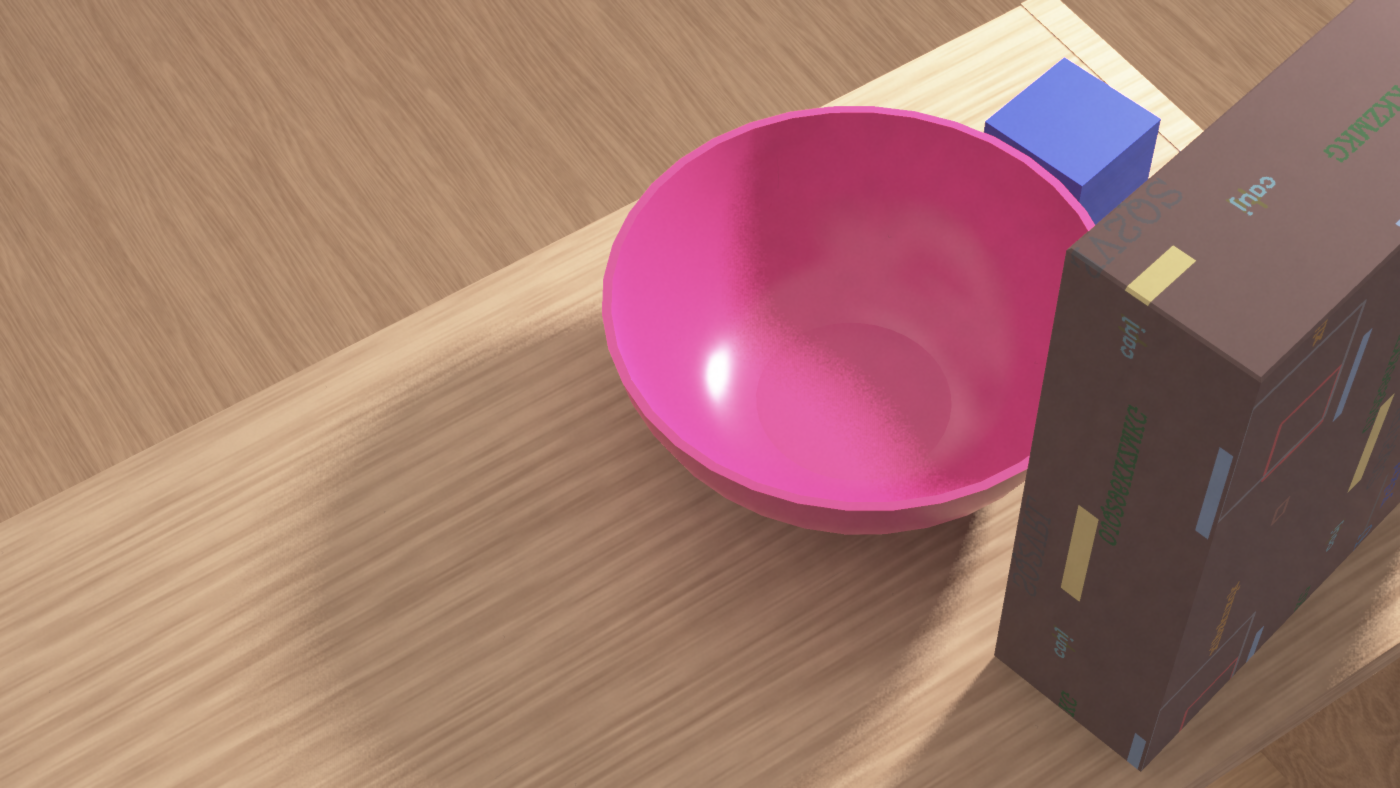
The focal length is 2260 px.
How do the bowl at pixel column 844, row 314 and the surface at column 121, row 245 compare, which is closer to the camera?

bowl at pixel column 844, row 314

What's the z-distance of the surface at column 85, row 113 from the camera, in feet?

8.7

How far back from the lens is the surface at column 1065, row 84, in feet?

2.6

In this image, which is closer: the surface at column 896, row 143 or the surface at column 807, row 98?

surface at column 896, row 143

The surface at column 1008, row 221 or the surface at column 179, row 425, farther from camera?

surface at column 179, row 425

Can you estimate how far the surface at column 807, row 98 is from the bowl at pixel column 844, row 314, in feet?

6.2

